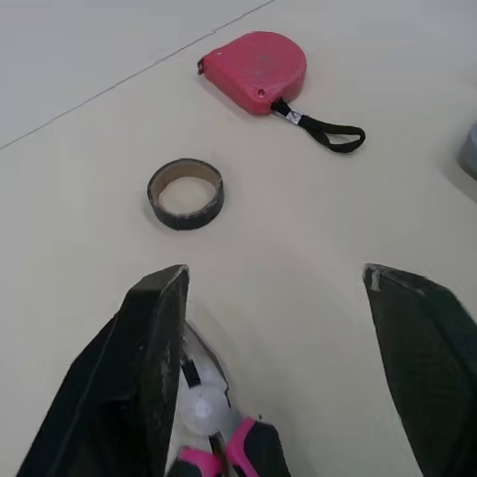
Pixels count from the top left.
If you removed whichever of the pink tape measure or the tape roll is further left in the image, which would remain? the pink tape measure
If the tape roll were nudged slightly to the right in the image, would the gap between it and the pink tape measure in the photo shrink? yes
